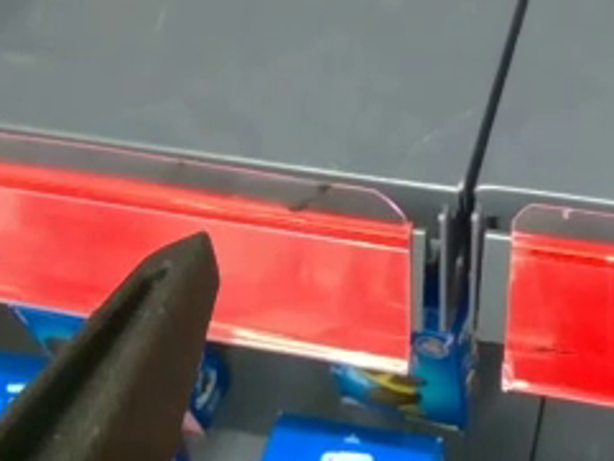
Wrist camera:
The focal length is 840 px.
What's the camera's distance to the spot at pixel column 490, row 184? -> 7.5 in
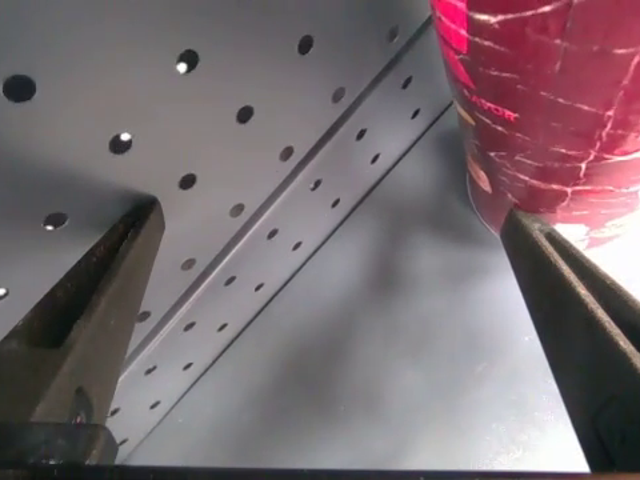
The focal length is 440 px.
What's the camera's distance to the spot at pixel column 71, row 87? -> 3.2 in
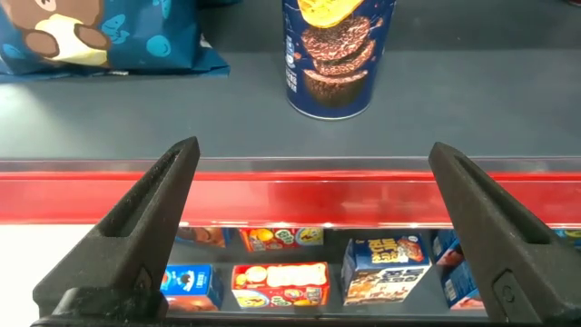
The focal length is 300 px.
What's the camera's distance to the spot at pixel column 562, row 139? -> 7.7 in
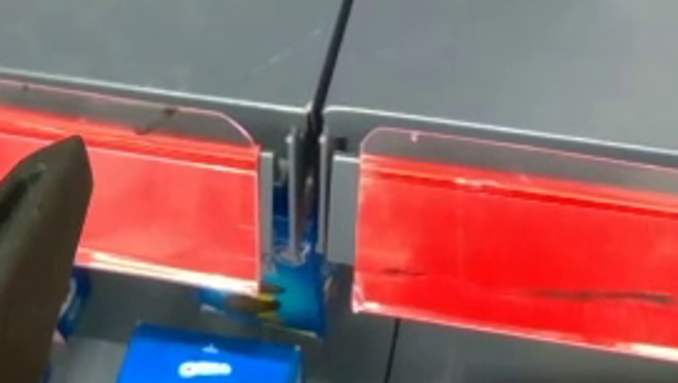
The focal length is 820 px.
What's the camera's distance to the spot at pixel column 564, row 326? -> 7.5 in
